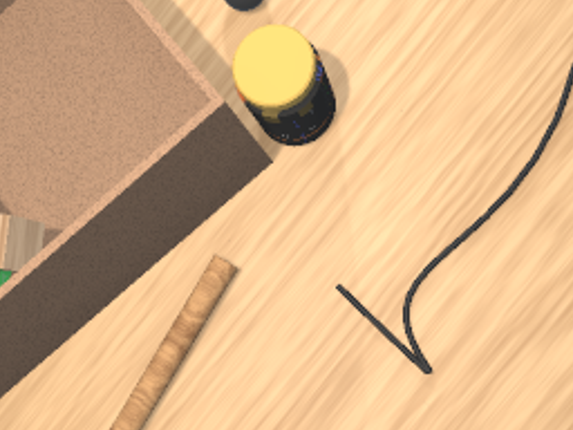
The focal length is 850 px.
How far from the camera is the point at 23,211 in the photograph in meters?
0.812

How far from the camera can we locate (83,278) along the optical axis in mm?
694

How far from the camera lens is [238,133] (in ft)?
2.210

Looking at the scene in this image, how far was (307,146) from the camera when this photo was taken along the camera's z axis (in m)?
0.774
